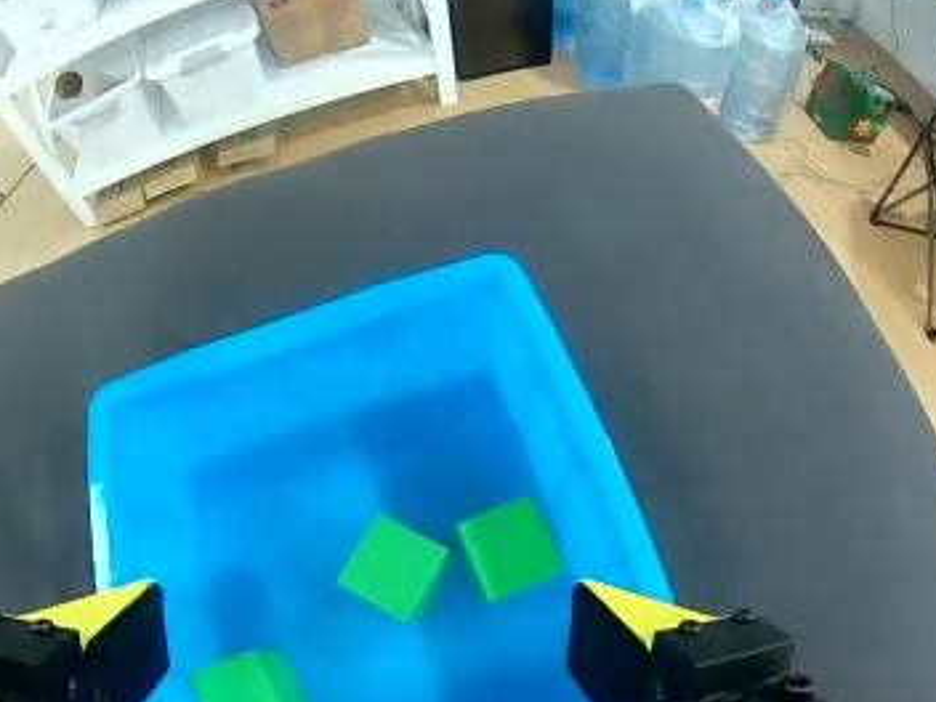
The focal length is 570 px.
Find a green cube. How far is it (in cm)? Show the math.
Pixel: (397, 565)
Edges: (358, 548), (432, 589)
Span in pixels = sqrt((432 - 358)**2 + (589 - 548)**2) = 85 px
Real span ~ 3.0 cm
Distance from the camera = focal length * real span / span in pixels = 570 * 3.0 / 85 = 20.1 cm
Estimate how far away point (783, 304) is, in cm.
24.5
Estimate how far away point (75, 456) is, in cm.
27.2
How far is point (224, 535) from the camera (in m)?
0.234
